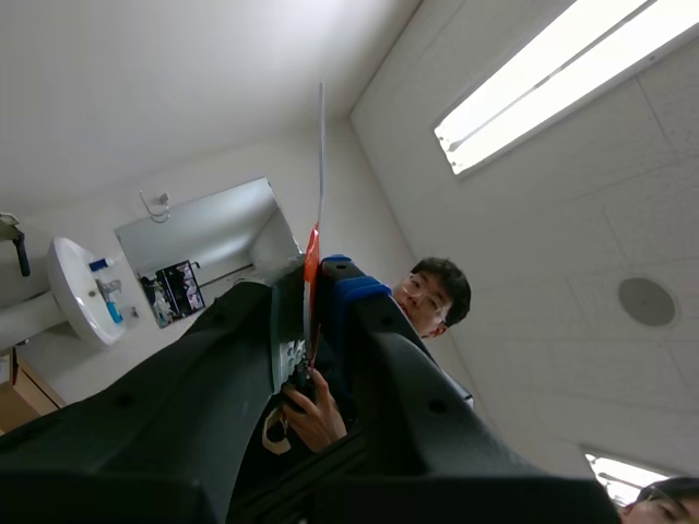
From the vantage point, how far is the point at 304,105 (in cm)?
214.1

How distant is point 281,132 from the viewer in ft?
7.61

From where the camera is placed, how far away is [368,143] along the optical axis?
8.003 feet

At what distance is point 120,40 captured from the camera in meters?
1.26

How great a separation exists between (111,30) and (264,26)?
485mm

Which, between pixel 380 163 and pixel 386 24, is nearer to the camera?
pixel 386 24

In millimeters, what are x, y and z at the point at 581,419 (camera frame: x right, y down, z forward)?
(994, 708, 1864)

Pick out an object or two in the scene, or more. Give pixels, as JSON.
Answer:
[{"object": "thin flat strip", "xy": [321, 162]}]

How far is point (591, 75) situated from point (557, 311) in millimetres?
912

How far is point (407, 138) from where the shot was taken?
82.64 inches

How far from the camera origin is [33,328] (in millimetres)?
1845

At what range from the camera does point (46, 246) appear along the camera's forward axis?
78.86 inches

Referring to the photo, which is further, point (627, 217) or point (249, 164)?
point (249, 164)

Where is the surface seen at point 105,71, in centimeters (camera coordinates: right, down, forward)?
(-80.4, -60.3, 135.2)

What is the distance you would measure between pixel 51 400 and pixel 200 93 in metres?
1.51

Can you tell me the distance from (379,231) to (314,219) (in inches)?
15.44

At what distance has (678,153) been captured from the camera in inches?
43.80

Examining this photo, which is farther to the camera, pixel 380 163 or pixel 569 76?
pixel 380 163
